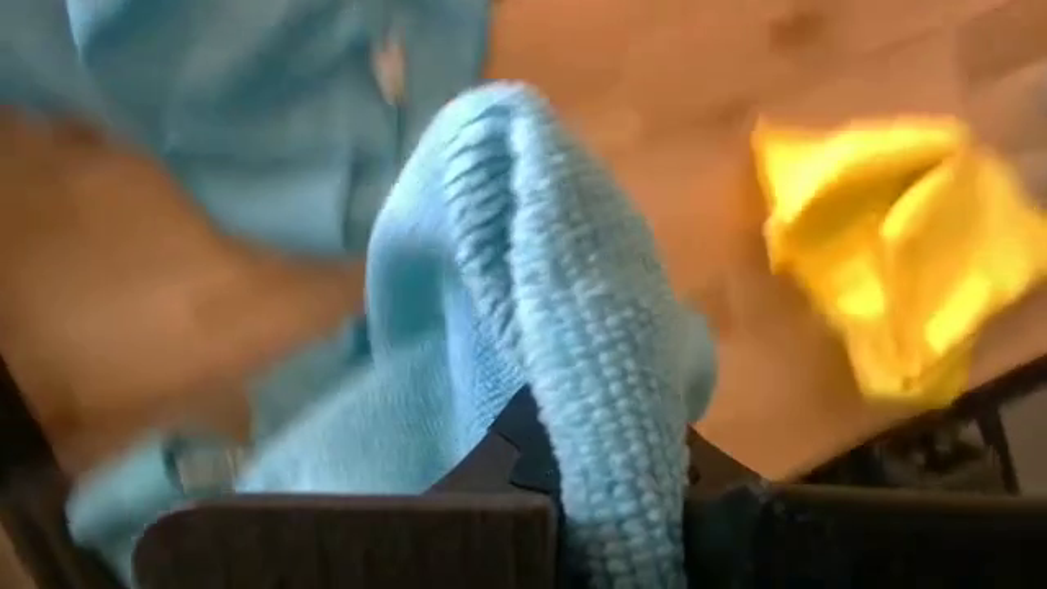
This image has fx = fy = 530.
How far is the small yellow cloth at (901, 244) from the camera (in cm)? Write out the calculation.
True span ≈ 15.6 cm
Edges: (897, 120), (907, 400)
Span in pixels = sqrt((907 - 897)^2 + (400 - 120)^2) = 280 px
Distance = focal length * true span / span in pixels = 530 * 15.6 / 280 = 29.5 cm
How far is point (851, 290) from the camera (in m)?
0.291
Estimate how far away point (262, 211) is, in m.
0.248
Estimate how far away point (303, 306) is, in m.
0.271
